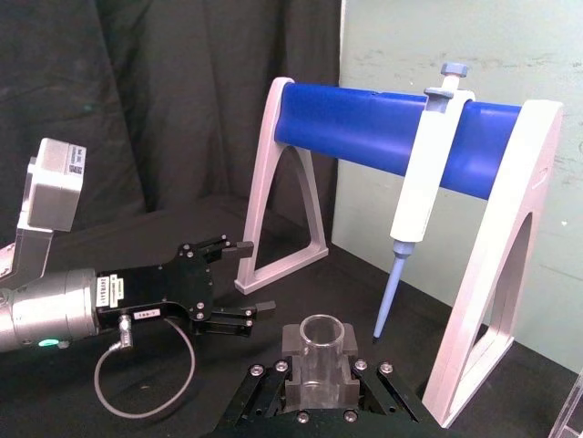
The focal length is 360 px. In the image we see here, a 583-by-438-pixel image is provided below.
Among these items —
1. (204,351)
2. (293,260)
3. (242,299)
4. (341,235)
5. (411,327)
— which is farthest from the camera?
(341,235)

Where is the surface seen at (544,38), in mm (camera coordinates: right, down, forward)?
(391, -279, 549)

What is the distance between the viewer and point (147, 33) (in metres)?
0.631

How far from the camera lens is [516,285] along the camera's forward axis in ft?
1.131

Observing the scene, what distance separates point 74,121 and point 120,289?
43.3 cm

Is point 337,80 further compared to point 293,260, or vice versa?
point 337,80

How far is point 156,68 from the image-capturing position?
0.663 m

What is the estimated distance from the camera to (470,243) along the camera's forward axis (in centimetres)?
75.1

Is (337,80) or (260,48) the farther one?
(337,80)

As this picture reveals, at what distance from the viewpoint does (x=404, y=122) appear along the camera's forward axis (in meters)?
0.316

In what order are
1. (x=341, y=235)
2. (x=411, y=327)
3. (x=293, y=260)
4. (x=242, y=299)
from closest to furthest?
(x=411, y=327), (x=242, y=299), (x=293, y=260), (x=341, y=235)

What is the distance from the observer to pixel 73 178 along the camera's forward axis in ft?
0.668

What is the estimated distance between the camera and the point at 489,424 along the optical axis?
13.02 inches

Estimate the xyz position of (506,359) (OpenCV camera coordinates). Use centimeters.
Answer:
(24.0, 15.6, 39.7)

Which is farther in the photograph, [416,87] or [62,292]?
[416,87]

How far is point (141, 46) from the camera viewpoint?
2.086 feet

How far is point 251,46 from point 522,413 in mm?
732

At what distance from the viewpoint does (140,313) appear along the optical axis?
0.306 meters

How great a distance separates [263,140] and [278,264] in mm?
198

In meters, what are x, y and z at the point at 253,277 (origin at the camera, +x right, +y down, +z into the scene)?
(-0.052, 0.082, 0.507)

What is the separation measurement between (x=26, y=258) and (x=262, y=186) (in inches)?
10.71

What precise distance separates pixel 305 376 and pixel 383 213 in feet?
2.687

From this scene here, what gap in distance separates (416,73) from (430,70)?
3.1 cm
